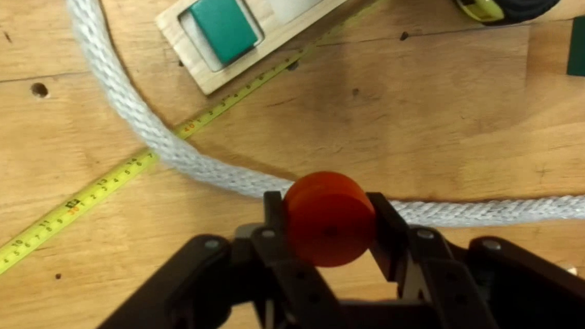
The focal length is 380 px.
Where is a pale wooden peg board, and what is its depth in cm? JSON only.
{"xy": [278, 32], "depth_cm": 22.7}
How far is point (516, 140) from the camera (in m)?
0.283
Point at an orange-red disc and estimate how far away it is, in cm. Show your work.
Position in the image: (331, 218)
Endpoints: (326, 172), (335, 266)
Size in the image = √((335 − 326)² + (266 − 172)²) = 94 px
Actual size ≈ 4.0 cm
Depth = focal length × actual size ÷ size in the image = 380 × 4.0 ÷ 94 = 16.2 cm
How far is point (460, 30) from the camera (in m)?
0.251
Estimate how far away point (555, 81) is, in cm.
27.1
